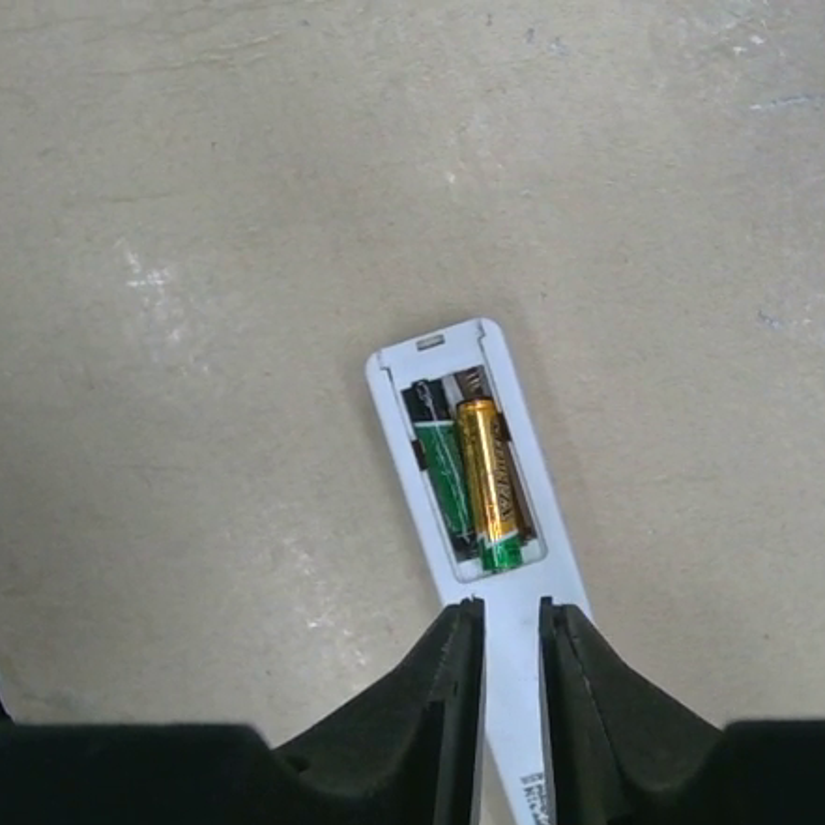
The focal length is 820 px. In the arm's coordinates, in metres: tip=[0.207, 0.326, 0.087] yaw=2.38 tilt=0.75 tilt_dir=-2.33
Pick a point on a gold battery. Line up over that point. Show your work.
Gold battery: pixel (483, 449)
Going straight down, the gripper lands at: (515, 554)
Gap right in the picture ≈ -0.007 m
Gap up in the picture ≈ 0.025 m
Picture right, in the arm's axes = (cos(yaw), sin(yaw)) = (cos(2.38), sin(2.38)) = (-0.724, 0.690)
Picture up, in the arm's axes = (-sin(yaw), cos(yaw)) = (-0.690, -0.724)
Move = gap right * picture right + gap up * picture up = -0.007 * (-0.724, 0.690) + 0.025 * (-0.690, -0.724) = (-0.012, -0.023) m
New position = tip + move = (0.207, 0.326) + (-0.012, -0.023) = (0.195, 0.303) m
Distance to move = sqrt((-0.012)^2 + (-0.023)^2) = 0.026 m
Lined up before moving (within 0.02 m)? 0.026 >= 0.02, so no
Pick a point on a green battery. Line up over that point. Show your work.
Green battery: pixel (423, 397)
Going straight down, the gripper lands at: (515, 554)
Gap right in the picture ≈ -0.022 m
Gap up in the picture ≈ 0.038 m
Picture right, in the arm's axes = (cos(yaw), sin(yaw)) = (cos(2.38), sin(2.38)) = (-0.724, 0.690)
Picture up, in the arm's axes = (-sin(yaw), cos(yaw)) = (-0.690, -0.724)
Move = gap right * picture right + gap up * picture up = -0.022 * (-0.724, 0.690) + 0.038 * (-0.690, -0.724) = (-0.010, -0.043) m
New position = tip + move = (0.207, 0.326) + (-0.010, -0.043) = (0.197, 0.283) m
Distance to move = sqrt((-0.010)^2 + (-0.043)^2) = 0.044 m
Lined up before moving (within 0.02 m)? 0.044 >= 0.02, so no
